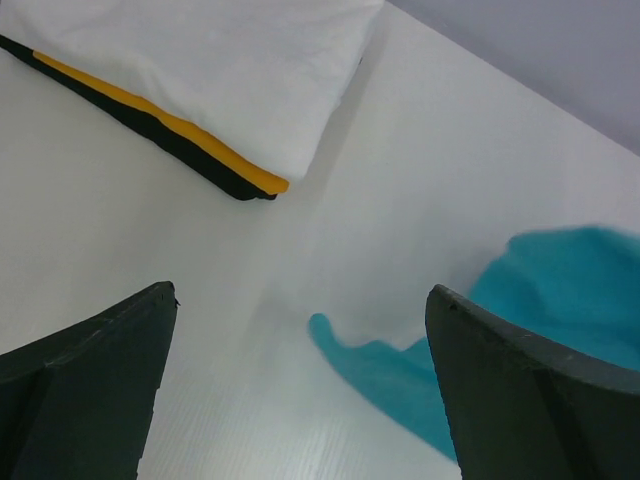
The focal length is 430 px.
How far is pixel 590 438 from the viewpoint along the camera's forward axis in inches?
2.61

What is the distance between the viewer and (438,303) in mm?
137

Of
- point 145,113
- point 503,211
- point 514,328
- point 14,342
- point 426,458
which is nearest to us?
point 514,328

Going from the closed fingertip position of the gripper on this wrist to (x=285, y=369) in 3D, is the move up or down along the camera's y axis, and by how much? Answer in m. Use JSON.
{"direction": "down", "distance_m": 0.088}

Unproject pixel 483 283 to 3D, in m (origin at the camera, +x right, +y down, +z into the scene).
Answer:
(0.163, 0.044, 0.442)

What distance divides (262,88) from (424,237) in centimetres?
22.0

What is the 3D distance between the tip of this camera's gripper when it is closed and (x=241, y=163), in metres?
0.207

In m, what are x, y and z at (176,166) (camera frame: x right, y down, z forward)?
(-0.126, -0.064, 0.370)

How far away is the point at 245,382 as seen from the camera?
0.343m

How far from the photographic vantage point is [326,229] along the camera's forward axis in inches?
15.93

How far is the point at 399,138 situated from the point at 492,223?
137 millimetres

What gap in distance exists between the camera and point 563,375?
0.075 m

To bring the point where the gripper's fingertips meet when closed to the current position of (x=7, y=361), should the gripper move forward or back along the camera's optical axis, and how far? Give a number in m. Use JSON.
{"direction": "back", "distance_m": 0.070}

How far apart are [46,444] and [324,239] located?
33.4cm

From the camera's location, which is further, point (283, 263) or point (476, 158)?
point (476, 158)

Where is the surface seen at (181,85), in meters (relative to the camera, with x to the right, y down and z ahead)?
(-0.099, -0.110, 0.300)

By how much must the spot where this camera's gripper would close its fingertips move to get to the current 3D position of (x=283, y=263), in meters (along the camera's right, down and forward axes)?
(-0.024, 0.001, 0.231)

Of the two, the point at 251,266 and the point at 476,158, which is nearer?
the point at 251,266

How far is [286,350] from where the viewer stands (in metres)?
0.361

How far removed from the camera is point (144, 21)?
316mm

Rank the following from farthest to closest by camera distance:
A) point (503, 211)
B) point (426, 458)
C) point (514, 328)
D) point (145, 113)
point (503, 211), point (426, 458), point (145, 113), point (514, 328)

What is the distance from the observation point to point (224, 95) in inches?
12.19

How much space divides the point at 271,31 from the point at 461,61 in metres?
0.284

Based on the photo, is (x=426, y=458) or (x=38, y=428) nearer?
(x=38, y=428)

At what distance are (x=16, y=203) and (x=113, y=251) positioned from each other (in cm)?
8.1

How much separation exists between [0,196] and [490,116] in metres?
0.505

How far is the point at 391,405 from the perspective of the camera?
1.248 ft
